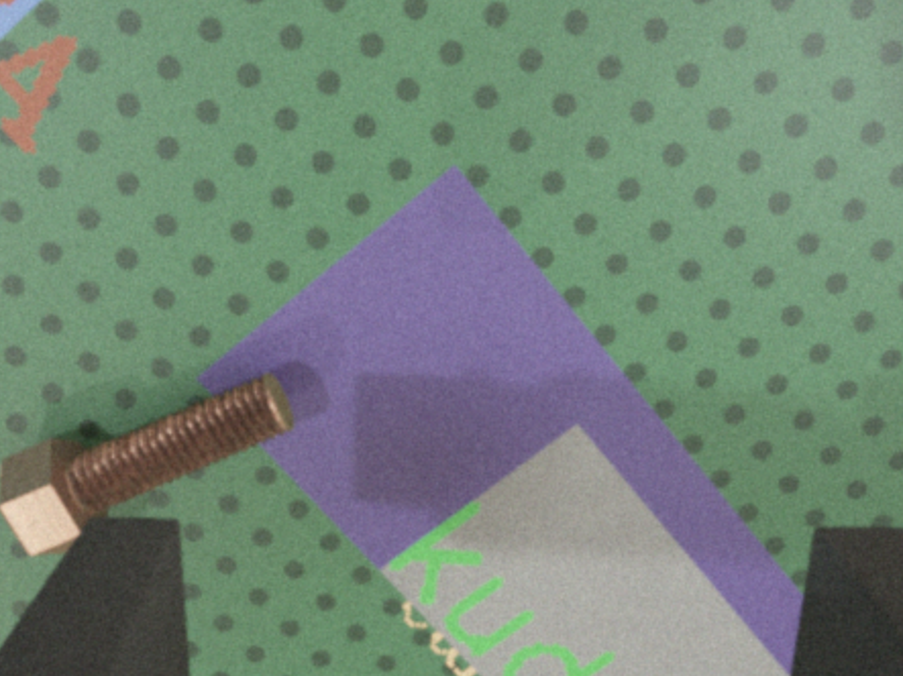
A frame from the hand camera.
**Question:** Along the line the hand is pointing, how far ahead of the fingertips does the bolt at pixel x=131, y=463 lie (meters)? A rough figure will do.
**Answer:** approx. 0.04 metres

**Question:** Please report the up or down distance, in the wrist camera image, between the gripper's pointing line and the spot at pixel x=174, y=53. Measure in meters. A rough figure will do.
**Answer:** up 0.06 metres

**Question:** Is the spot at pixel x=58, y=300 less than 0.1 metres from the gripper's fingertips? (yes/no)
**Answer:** yes

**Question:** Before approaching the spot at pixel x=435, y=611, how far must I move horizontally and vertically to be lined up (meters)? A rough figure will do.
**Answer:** left 0.00 metres; down 0.04 metres

